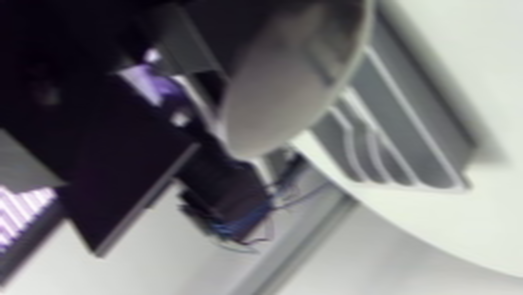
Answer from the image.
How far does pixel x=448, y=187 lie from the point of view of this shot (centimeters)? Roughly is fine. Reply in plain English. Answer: It's about 53 cm away.
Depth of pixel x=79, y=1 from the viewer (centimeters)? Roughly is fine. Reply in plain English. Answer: I'd say 12 cm.
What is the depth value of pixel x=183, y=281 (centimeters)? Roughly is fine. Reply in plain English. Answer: I'd estimate 220 cm.
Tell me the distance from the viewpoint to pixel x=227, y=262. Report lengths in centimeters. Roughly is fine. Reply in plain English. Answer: Maybe 204 cm.
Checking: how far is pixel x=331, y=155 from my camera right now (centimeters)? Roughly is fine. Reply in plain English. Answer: Approximately 75 cm.
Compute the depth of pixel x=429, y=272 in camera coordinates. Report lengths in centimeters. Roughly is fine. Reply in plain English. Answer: I'd say 94 cm.
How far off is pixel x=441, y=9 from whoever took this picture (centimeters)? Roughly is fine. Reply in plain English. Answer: The depth is 40 cm.
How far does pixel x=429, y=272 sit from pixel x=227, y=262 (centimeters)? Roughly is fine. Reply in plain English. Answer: Straight line: 124 cm.
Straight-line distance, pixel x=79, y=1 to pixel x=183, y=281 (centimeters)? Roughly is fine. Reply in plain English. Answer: My estimate is 223 cm.
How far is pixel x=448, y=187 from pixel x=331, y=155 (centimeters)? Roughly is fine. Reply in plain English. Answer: About 25 cm apart.
